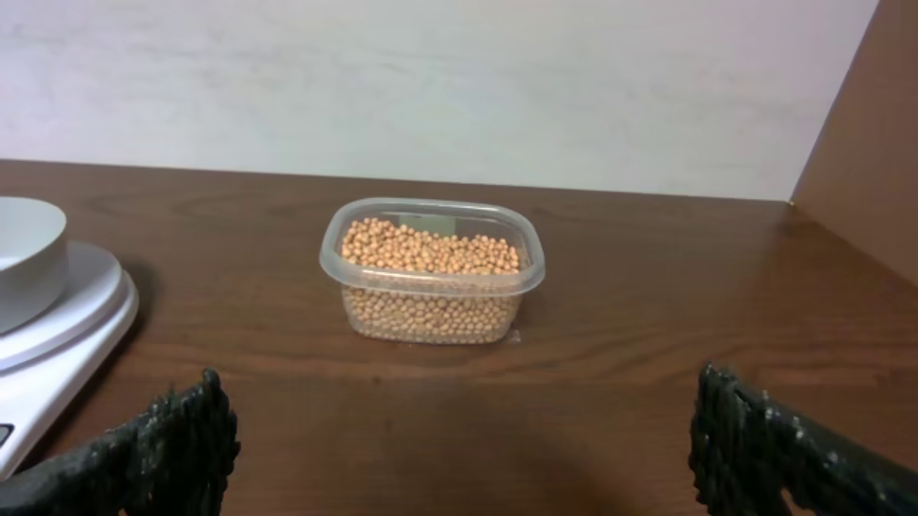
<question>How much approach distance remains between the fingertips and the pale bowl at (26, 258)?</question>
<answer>Approximately 16.1 centimetres.</answer>
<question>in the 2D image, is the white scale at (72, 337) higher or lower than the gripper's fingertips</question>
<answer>Higher.</answer>
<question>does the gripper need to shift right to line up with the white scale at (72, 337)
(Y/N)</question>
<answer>N.</answer>
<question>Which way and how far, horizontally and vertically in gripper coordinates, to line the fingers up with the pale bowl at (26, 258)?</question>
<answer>Left: 24.1 centimetres / down: 3.8 centimetres.</answer>
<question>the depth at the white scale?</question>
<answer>Approximately 28.0 centimetres.</answer>
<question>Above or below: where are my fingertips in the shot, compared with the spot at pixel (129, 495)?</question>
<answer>Above.</answer>
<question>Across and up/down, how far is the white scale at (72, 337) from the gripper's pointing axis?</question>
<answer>Left: 23.3 centimetres / down: 9.0 centimetres.</answer>
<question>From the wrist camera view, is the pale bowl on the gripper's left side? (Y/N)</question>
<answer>Y.</answer>
